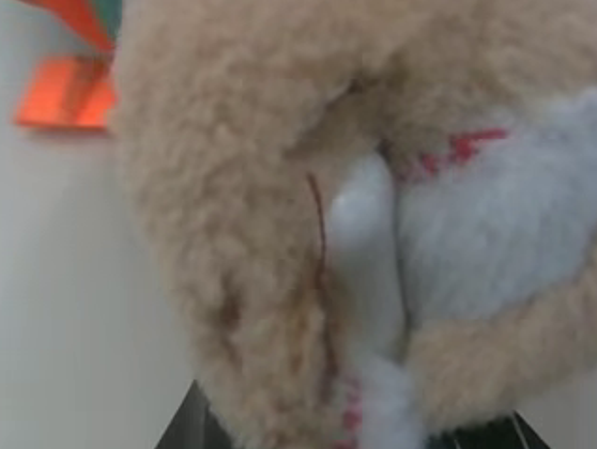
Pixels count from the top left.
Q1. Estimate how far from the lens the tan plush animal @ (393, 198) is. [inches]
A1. 2.6

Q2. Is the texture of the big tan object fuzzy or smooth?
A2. Fuzzy

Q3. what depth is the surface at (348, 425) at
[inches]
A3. 2.5

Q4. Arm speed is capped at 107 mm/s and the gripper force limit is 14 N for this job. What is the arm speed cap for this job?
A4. 107 mm/s

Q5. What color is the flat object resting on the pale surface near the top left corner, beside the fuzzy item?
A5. Orange

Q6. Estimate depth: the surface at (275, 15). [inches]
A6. 2.5

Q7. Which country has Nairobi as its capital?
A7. Kenya

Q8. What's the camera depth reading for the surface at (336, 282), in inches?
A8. 2.5

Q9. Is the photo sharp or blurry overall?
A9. Blurry

